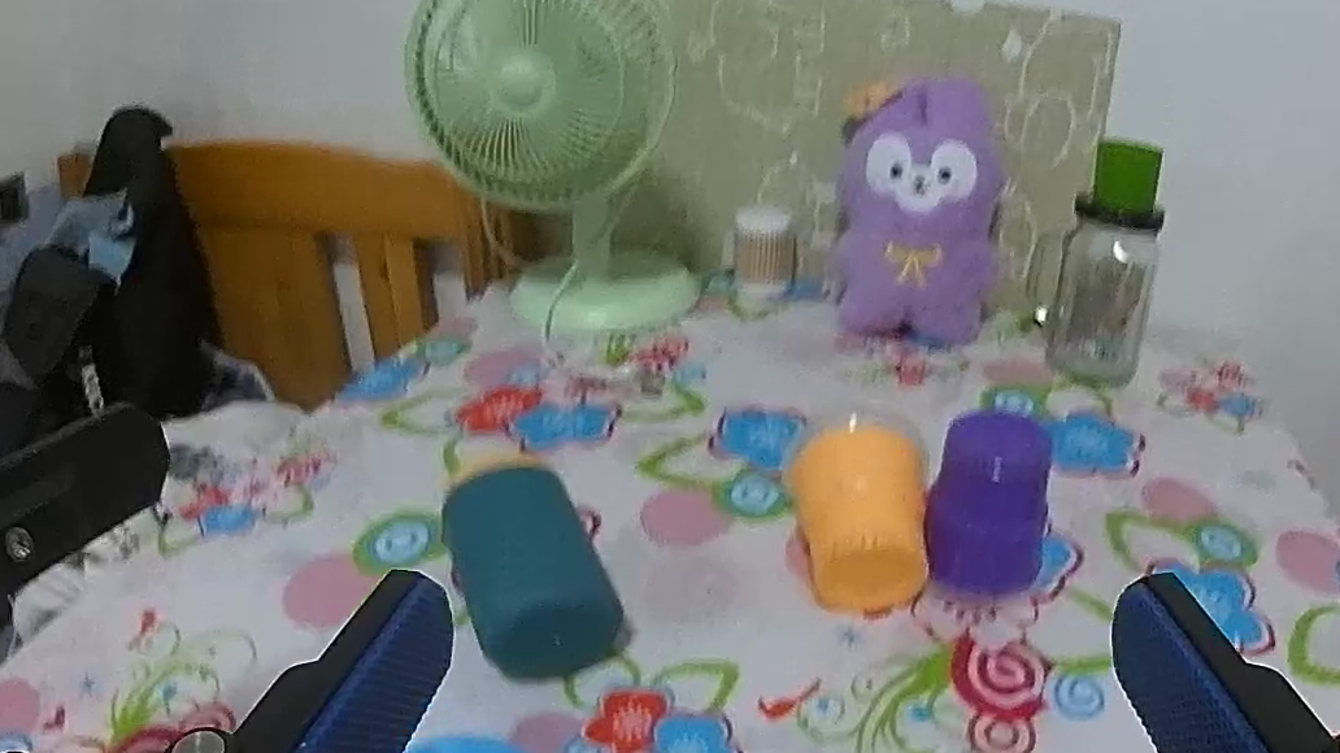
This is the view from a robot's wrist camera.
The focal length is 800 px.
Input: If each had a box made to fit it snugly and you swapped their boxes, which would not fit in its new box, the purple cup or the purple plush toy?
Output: The purple plush toy.
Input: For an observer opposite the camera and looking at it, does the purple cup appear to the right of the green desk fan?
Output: No.
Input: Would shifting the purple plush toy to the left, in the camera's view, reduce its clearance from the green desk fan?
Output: Yes.
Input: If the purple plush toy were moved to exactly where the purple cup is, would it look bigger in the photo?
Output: Yes.
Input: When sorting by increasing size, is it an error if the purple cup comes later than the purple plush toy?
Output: Yes.
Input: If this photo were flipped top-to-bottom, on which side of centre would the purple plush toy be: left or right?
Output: Right.
